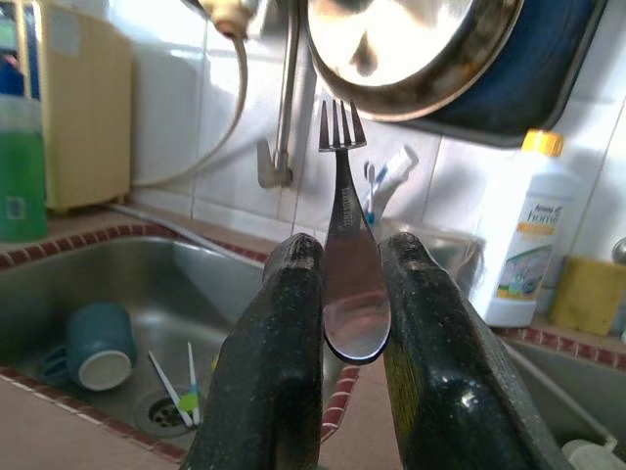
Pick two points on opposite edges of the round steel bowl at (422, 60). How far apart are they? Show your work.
Real size ≈ 21.0 cm
Edges: (314, 60), (492, 60)
Apparent size = 492 - 314 = 178 px
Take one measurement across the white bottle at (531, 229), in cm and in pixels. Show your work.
Real size ≈ 21.8 cm
Edges: (503, 326), (559, 135)
Apparent size = sqrt((559 - 503)^2 + (326 - 135)^2) = 199 px
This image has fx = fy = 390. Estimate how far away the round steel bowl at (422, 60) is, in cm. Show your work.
Distance = focal length * real size / apparent size = 390 * 21.0 / 178 = 46.0 cm
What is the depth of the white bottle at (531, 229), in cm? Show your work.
Distance = focal length * real size / apparent size = 390 * 21.8 / 199 = 42.7 cm
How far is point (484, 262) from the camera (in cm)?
44.9
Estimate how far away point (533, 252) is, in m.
0.427
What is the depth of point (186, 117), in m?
0.636
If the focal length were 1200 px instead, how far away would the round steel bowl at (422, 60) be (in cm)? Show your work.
Distance = focal length * real size / apparent size = 1200 * 21.0 / 178 = 141.6 cm
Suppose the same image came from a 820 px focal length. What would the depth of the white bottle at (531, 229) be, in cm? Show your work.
Distance = focal length * real size / apparent size = 820 * 21.8 / 199 = 89.8 cm
